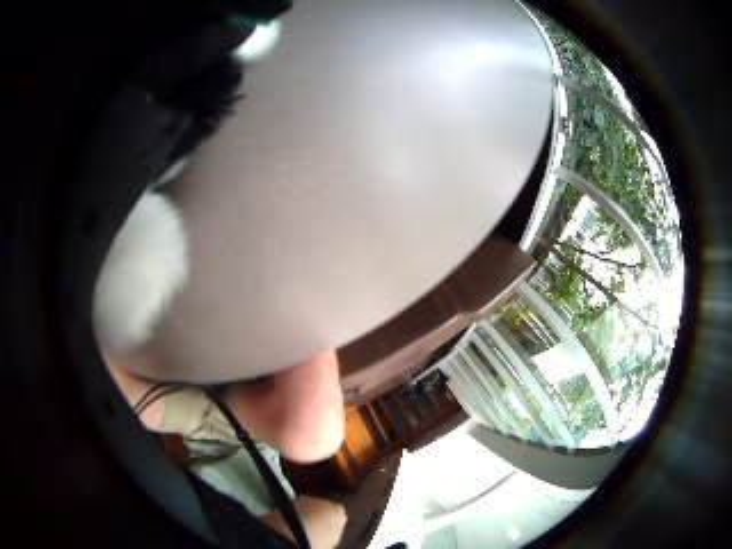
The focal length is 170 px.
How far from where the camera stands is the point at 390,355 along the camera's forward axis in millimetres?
623

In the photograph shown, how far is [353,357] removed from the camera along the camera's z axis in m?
0.633

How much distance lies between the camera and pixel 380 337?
684mm
